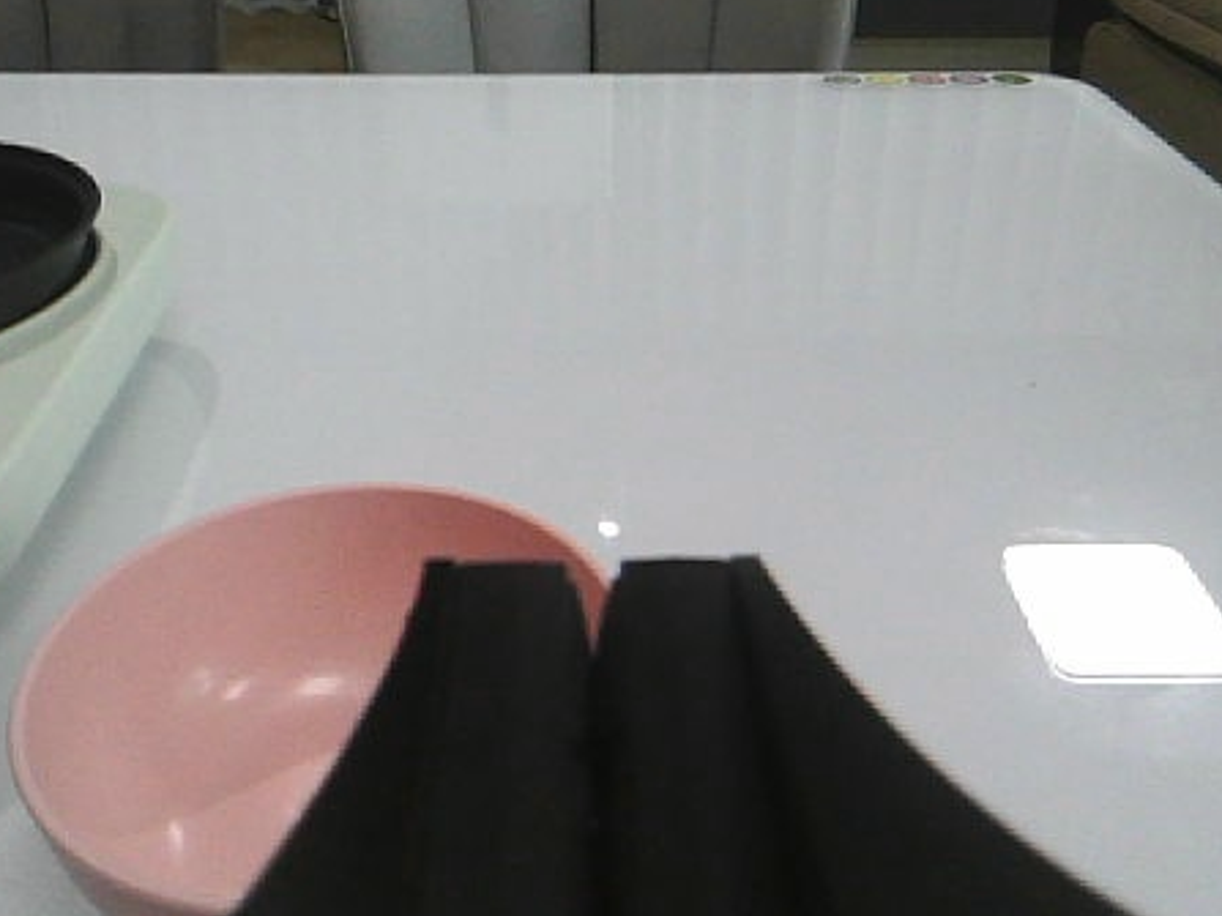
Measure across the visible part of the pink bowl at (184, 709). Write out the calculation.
Physical size ≈ 13.1 cm
Opposite edges: (54, 846), (475, 497)
Apparent size = √((475 - 54)² + (846 - 497)²) = 547 px
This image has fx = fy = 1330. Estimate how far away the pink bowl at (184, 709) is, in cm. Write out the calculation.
Depth = focal length · physical size / apparent size = 1330 · 13.1 / 547 = 31.9 cm
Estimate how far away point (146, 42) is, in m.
1.464
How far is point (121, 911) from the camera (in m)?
0.256
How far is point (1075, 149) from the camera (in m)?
0.819
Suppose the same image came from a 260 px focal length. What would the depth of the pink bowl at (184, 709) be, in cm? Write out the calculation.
Depth = focal length · physical size / apparent size = 260 · 13.1 / 547 = 6.2 cm
